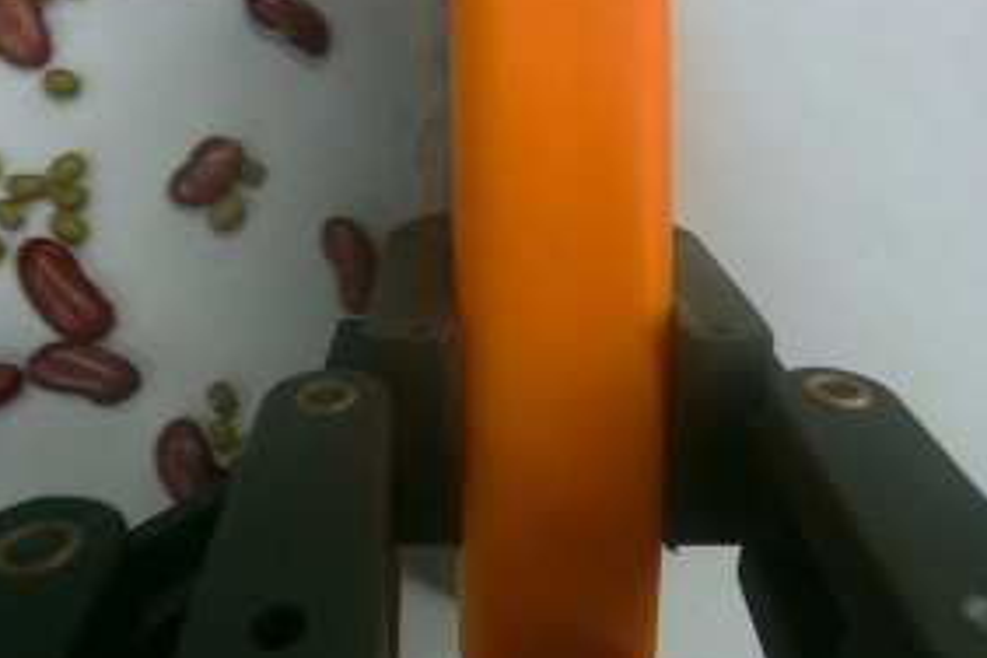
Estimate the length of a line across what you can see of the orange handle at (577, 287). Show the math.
Physical size ≈ 1.9 cm
Edge pixels: (456, 287), (670, 287)
Size in the image = 670 - 456 = 214 px
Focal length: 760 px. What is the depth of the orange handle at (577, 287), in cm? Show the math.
Depth = focal length * physical size / size in the image = 760 * 1.9 / 214 = 6.7 cm
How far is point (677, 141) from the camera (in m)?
0.17
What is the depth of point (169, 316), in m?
0.12
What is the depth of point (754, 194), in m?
0.18
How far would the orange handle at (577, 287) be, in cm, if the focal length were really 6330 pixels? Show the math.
Depth = focal length * physical size / size in the image = 6330 * 1.9 / 214 = 56.2 cm
